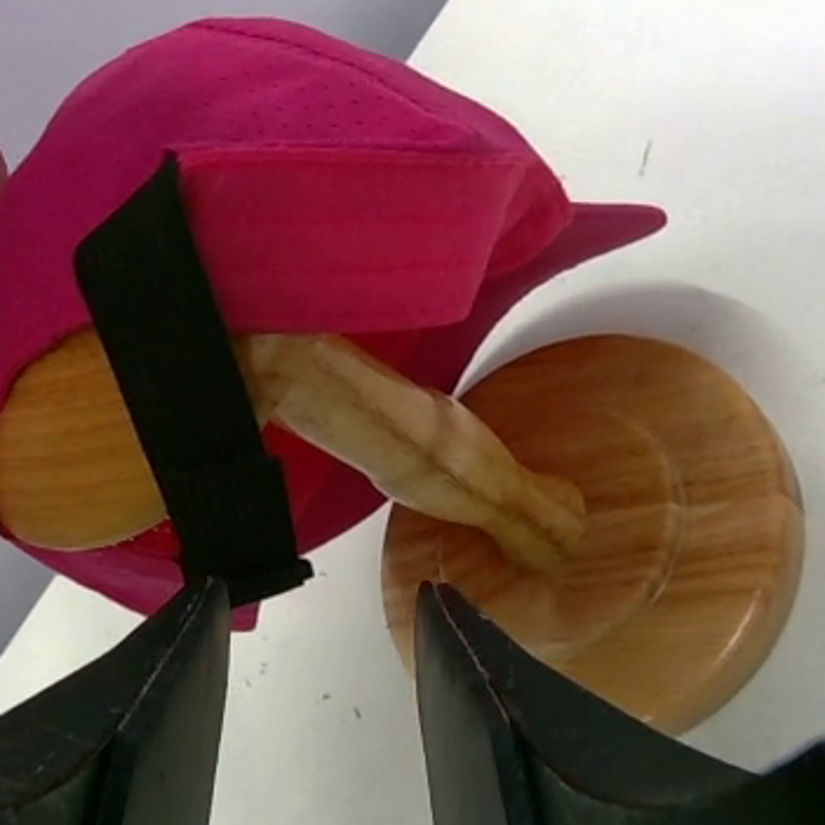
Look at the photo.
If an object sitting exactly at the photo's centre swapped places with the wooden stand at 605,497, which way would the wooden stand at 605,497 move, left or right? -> Left.
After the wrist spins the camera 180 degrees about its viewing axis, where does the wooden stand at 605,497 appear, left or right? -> Left.
